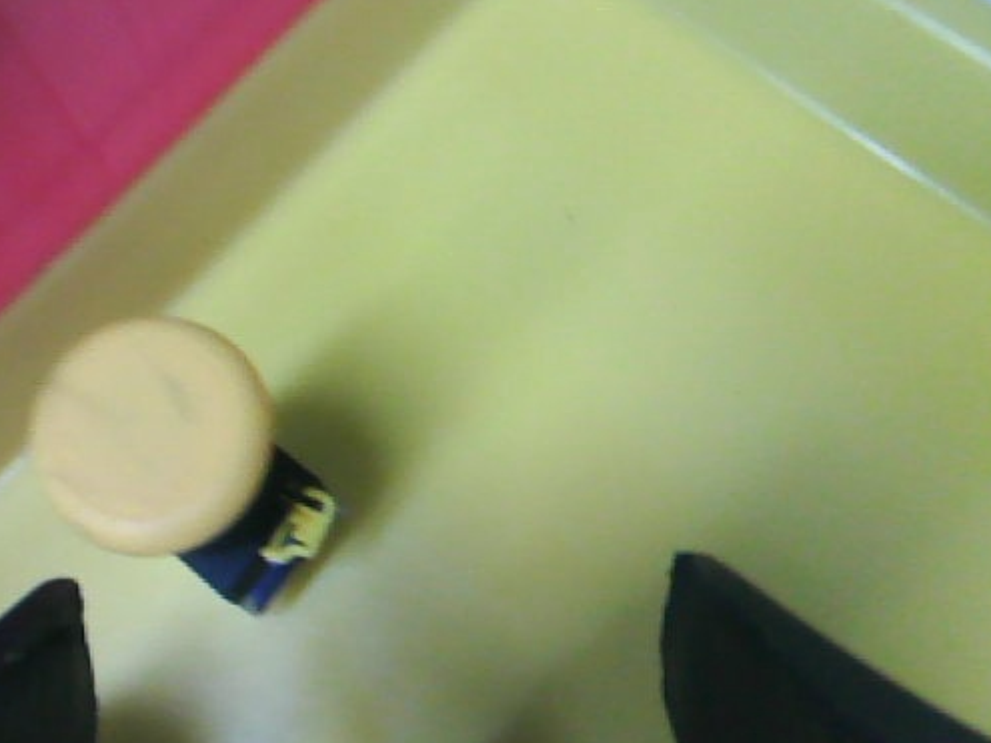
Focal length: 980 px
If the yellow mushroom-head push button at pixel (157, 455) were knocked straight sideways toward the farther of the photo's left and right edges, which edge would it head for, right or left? right
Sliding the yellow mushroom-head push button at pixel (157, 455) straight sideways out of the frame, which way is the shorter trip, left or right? left
